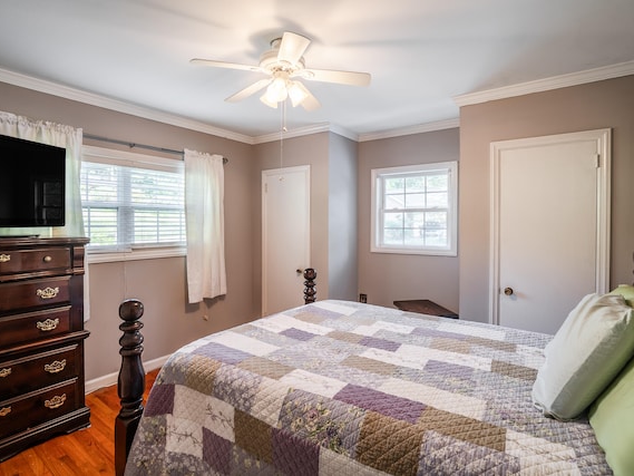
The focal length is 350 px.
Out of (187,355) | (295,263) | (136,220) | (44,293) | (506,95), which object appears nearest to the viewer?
(187,355)

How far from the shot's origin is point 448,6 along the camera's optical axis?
174 centimetres

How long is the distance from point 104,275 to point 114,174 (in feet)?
2.97

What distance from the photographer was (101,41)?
2.04 metres

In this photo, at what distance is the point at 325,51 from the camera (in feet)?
7.16

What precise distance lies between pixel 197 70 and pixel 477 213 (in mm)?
2454

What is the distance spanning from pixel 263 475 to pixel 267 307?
313 cm

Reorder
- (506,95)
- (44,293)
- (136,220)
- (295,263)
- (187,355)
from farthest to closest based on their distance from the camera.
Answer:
(295,263) → (136,220) → (506,95) → (44,293) → (187,355)

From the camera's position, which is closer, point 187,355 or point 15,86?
point 187,355

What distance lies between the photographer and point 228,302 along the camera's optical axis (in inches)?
162

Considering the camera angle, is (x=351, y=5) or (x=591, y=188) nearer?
(x=351, y=5)

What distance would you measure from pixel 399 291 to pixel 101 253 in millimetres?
3055

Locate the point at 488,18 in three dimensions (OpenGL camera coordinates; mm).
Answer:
(908, 1162, -1840)

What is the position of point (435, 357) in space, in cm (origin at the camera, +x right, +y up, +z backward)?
(52, -53, -153)

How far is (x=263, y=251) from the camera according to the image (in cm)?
431

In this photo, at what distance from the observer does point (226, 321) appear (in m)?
4.09

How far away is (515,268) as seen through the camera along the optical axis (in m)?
2.76

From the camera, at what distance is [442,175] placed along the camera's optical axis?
3825mm

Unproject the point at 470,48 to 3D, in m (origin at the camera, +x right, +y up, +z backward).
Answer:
(0.95, 1.17, -2.15)

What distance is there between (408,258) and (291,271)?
137 cm

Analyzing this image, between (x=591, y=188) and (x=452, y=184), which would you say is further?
(x=452, y=184)

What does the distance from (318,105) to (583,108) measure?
6.32ft

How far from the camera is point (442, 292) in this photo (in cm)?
377
